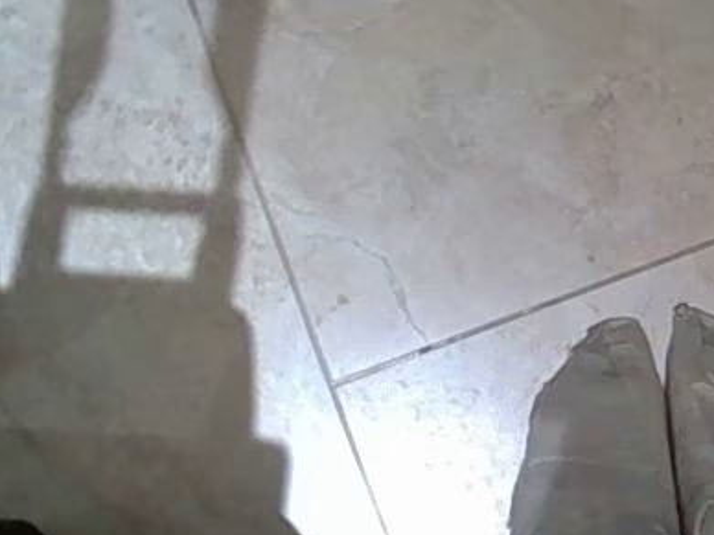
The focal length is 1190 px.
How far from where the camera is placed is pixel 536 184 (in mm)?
700

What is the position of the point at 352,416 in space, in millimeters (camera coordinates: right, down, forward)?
(3, 86, 700)

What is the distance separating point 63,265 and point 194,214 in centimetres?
8.1

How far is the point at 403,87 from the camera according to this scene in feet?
2.365

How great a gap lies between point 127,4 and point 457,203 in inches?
8.90

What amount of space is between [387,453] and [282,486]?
63mm

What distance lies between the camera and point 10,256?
746 mm

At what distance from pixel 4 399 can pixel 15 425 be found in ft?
0.053

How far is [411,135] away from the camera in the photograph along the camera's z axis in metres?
0.716

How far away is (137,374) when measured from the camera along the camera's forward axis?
2.376 feet

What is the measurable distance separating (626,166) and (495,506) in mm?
215

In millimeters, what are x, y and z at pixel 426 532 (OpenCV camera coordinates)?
(44, 152, 684)

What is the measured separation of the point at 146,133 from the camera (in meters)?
0.743

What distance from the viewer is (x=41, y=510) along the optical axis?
0.722 meters

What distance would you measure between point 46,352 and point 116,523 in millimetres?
107

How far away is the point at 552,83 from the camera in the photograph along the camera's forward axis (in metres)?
0.706

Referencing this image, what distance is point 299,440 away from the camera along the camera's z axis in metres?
0.703

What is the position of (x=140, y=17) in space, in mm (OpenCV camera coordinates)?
(-117, -143, 753)
